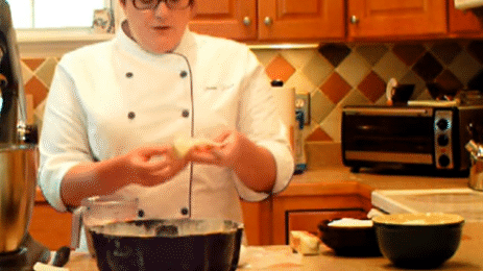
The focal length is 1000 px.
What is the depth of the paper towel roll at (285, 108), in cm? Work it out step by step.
Endpoints: (281, 86), (293, 124)
True size ≈ 13.7 cm
Size in pixels = √((293 − 281)² + (124 − 86)²) = 40 px
Distance from the camera = focal length × true size / size in pixels = 1000 × 13.7 / 40 = 342.5 cm
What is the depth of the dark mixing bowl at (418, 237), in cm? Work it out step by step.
Endpoints: (375, 235), (462, 233)
True size ≈ 13.6 cm
Size in pixels = √((462 − 375)² + (235 − 233)²) = 87 px
Distance from the camera = focal length × true size / size in pixels = 1000 × 13.6 / 87 = 156.3 cm
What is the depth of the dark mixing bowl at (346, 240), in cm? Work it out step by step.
Endpoints: (320, 237), (376, 237)
True size ≈ 9.6 cm
Size in pixels = 376 − 320 = 56 px
Distance from the camera = focal length × true size / size in pixels = 1000 × 9.6 / 56 = 171.4 cm
